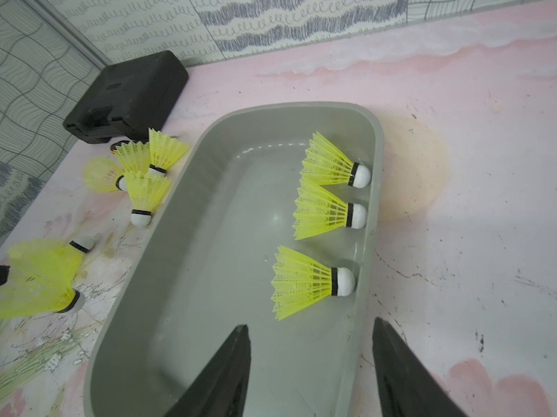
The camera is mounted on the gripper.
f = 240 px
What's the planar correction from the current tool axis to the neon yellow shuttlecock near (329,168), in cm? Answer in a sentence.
The alignment correction needed for the neon yellow shuttlecock near (329,168) in the gripper's frame is 2.1cm right and 0.2cm up.

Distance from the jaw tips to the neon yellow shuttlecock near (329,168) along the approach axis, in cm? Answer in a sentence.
To be level with the neon yellow shuttlecock near (329,168), the gripper must still advance 19.1cm.

